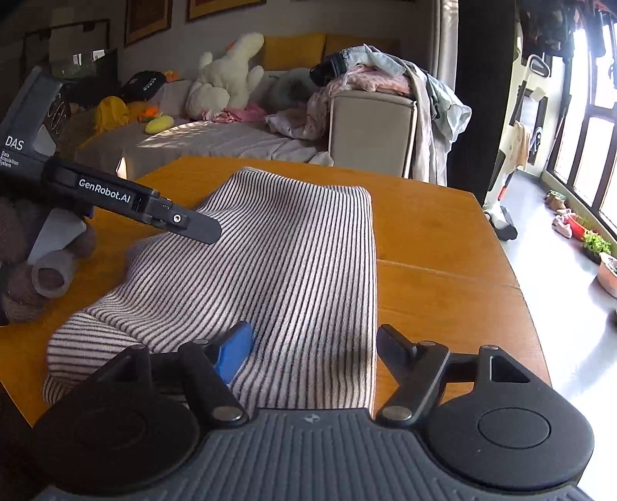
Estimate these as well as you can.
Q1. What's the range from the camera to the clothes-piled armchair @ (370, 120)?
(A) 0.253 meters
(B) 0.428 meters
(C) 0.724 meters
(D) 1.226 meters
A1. (C)

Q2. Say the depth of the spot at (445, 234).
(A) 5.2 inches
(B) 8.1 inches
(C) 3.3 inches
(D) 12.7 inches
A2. (D)

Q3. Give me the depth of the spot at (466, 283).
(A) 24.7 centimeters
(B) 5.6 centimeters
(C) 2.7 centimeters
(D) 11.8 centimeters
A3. (A)

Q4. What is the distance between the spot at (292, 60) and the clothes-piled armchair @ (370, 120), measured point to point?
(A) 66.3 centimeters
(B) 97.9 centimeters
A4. (B)

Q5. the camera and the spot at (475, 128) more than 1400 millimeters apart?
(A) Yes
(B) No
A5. (B)

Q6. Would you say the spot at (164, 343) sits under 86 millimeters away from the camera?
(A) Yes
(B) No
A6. (B)

